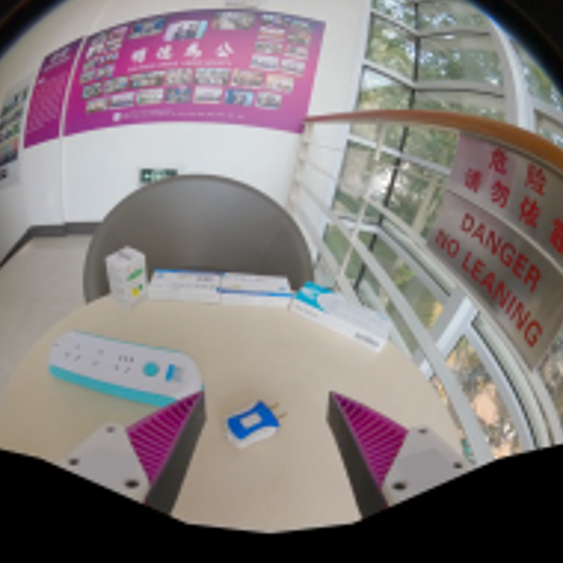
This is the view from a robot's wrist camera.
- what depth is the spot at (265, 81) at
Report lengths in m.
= 1.57
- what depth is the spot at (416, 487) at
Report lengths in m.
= 0.06
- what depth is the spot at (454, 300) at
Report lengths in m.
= 1.19
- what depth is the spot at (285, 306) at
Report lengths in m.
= 0.40
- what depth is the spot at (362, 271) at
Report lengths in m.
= 2.83
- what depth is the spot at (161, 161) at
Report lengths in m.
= 1.83
